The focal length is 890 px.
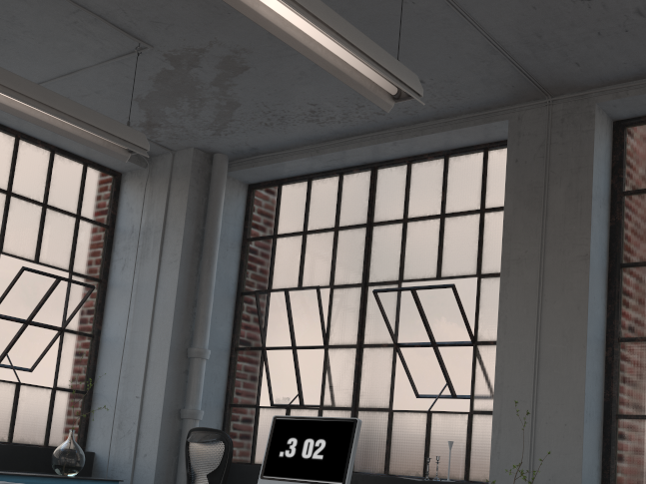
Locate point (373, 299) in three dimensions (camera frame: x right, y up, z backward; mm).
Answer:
(365, -415, -6312)

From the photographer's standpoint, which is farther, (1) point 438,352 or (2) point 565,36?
(1) point 438,352

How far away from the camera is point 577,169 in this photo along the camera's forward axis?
17.2ft

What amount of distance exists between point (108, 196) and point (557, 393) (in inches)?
159

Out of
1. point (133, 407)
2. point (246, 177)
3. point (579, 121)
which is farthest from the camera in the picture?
point (246, 177)

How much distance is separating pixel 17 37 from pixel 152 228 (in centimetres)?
197

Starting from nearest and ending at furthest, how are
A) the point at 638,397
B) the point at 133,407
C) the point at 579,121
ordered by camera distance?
1. the point at 638,397
2. the point at 579,121
3. the point at 133,407

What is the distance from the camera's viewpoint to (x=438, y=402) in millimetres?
35230

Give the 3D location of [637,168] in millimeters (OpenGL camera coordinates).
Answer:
(1899, 444, -5363)

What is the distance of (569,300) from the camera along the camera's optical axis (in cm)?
506

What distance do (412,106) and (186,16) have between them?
5.28 feet

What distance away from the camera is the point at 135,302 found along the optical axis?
687cm

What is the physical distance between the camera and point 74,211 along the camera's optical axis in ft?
23.0

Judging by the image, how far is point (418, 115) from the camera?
593 cm

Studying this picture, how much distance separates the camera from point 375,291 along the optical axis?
5.91 metres

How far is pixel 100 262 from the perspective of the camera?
7146 mm

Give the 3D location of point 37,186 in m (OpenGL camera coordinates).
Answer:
(-2.14, 0.41, -6.77)

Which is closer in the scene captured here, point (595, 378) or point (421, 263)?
point (595, 378)

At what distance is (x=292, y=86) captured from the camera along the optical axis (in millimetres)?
5687

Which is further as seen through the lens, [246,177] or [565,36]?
[246,177]

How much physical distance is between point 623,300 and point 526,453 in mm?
1083

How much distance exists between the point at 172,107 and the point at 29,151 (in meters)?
1.31

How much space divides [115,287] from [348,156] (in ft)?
7.08
